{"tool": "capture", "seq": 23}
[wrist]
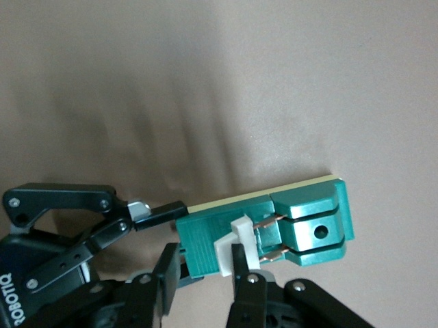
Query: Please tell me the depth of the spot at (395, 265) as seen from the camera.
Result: ~21.0 cm.
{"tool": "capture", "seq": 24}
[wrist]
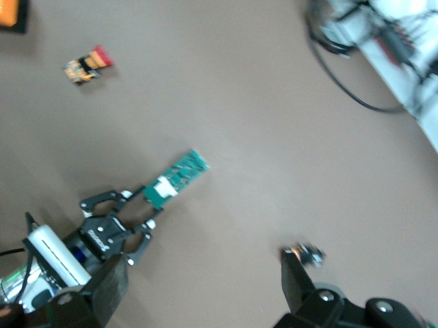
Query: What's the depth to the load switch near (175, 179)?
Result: ~46.7 cm.
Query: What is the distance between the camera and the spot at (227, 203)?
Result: ~50.8 cm.
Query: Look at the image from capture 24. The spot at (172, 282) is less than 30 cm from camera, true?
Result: Nope.
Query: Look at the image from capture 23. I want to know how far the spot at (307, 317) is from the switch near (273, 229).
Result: ~7.9 cm.
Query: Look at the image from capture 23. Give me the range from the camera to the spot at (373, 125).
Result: ~19.4 cm.
